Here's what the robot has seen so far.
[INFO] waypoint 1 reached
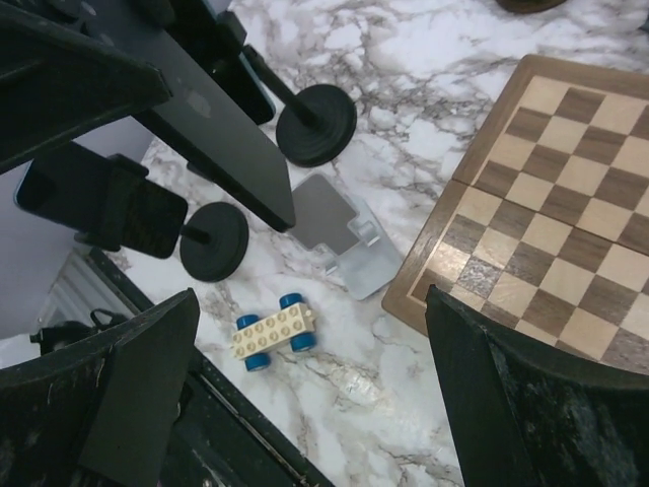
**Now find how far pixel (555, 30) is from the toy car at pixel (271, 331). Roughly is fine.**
431 millimeters

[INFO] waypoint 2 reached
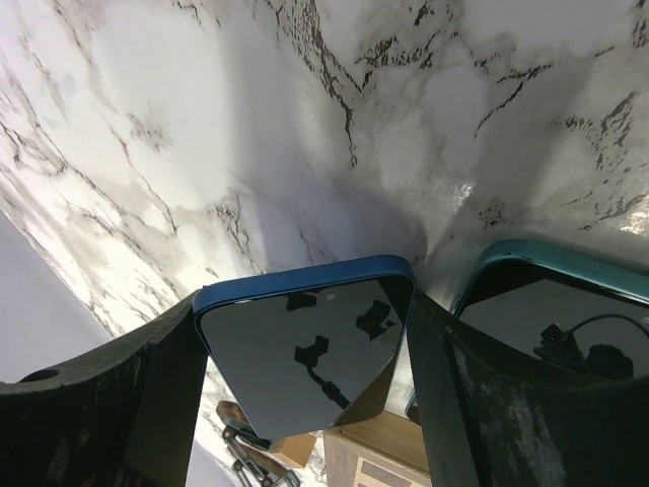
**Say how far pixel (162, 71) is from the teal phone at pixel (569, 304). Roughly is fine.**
138 millimeters

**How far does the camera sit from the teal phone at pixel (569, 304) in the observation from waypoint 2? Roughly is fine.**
108 millimeters

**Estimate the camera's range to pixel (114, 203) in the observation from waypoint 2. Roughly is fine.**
193 millimeters

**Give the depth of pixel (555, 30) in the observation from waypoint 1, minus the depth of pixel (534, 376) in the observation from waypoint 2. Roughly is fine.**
333 millimeters

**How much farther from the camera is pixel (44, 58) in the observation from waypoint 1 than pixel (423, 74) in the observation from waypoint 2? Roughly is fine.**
27 millimeters

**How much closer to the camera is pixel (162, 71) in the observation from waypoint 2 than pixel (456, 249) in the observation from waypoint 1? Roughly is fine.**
247 millimeters

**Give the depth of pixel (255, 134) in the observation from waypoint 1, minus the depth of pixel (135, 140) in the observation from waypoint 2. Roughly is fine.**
76 millimeters

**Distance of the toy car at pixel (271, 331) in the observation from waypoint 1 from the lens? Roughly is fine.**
437 millimeters

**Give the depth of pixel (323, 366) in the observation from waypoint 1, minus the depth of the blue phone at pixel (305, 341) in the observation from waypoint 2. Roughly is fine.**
296 millimeters

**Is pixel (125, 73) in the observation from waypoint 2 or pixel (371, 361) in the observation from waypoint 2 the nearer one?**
pixel (125, 73) in the observation from waypoint 2

